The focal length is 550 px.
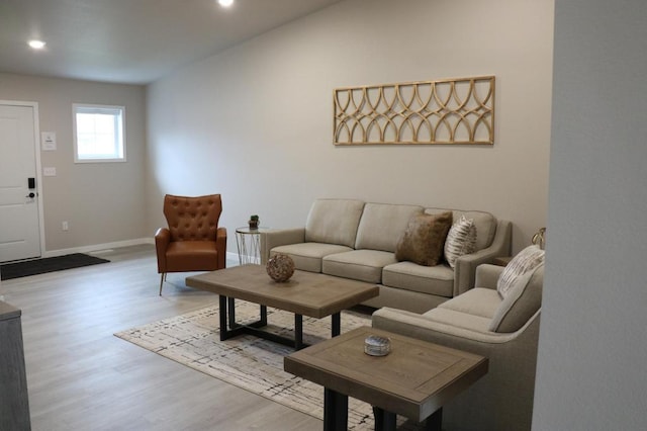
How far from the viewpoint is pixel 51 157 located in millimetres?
7188

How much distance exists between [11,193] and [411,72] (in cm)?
517

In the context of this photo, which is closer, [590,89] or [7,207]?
[590,89]

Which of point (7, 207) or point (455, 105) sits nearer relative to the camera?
point (455, 105)

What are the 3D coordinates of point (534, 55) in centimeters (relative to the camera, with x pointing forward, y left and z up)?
(428, -165, 126)

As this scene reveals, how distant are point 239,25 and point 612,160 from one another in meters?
5.31

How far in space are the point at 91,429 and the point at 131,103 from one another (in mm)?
6130

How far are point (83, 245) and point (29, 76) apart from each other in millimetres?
2314

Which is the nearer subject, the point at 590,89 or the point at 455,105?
the point at 590,89

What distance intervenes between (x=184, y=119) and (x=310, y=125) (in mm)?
2316

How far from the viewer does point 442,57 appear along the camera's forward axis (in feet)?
15.8

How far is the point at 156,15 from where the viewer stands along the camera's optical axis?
17.1 ft

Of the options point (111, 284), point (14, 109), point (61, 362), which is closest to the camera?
point (61, 362)

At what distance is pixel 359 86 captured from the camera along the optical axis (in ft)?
17.9

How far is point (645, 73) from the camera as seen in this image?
105cm

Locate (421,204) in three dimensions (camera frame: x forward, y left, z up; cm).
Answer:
(510, -91, 10)

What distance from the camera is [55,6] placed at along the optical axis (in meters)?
4.70

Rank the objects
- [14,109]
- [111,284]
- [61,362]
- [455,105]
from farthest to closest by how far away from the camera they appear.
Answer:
[14,109] > [111,284] > [455,105] > [61,362]

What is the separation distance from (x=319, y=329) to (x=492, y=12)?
2925 millimetres

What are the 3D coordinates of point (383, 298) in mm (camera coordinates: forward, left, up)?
(4441, -490, -679)

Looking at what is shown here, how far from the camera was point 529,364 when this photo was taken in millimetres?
2297

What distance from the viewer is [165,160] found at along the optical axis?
7.83m

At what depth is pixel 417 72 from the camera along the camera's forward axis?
16.4 ft
